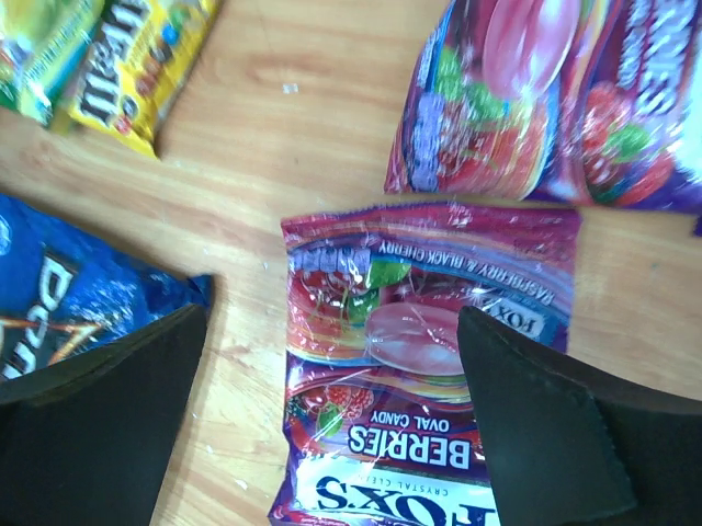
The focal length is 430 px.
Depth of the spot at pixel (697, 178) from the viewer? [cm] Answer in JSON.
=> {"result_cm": 15.3}
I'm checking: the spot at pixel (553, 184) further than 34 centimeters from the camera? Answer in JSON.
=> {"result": false}
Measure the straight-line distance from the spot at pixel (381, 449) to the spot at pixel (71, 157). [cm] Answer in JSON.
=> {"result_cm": 26.2}
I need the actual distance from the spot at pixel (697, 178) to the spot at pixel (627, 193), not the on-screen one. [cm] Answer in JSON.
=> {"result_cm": 2.1}
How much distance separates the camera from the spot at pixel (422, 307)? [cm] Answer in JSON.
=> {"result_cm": 18.7}
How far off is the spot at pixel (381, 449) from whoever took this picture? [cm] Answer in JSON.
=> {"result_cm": 18.2}
